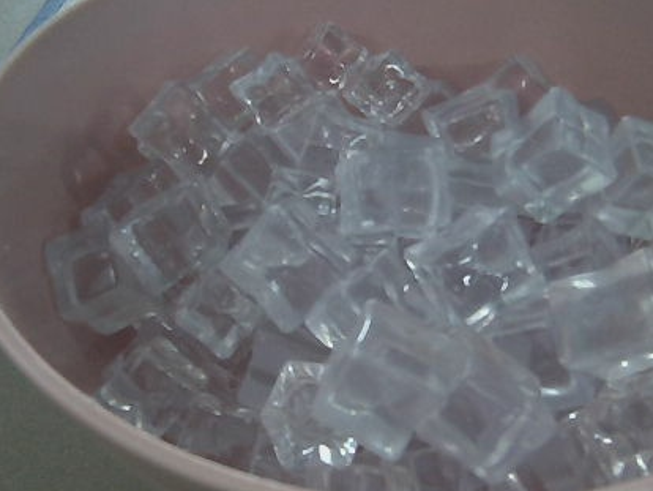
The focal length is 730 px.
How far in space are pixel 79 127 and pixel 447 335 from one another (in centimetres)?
11.9

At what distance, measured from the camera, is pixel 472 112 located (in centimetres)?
21.4

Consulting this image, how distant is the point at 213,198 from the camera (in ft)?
0.667

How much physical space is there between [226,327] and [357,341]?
0.135ft

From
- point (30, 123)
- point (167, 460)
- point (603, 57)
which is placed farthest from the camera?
point (603, 57)

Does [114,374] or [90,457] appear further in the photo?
[90,457]

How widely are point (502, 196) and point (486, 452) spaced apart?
6.9 centimetres

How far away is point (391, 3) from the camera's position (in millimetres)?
247

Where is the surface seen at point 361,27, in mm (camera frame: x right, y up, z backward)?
(12, 73, -249)

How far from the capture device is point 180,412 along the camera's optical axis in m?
0.172

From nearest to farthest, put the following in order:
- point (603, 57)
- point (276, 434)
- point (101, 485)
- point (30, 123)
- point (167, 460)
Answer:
point (167, 460), point (276, 434), point (30, 123), point (101, 485), point (603, 57)

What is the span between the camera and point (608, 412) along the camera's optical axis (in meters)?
0.157

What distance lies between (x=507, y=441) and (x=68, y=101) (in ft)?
0.472

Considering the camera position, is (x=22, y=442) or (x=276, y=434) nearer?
(x=276, y=434)

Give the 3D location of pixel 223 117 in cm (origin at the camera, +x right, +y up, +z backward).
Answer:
(-3.1, 3.8, -22.1)

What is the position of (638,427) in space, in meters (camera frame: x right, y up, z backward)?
(0.066, -0.038, -0.155)

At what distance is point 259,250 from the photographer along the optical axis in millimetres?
184

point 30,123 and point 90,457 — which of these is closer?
point 30,123

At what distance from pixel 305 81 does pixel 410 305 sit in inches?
3.50

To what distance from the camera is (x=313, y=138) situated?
20.9cm

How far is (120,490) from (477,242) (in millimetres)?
123

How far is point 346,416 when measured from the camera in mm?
155

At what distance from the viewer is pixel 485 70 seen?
9.69 inches
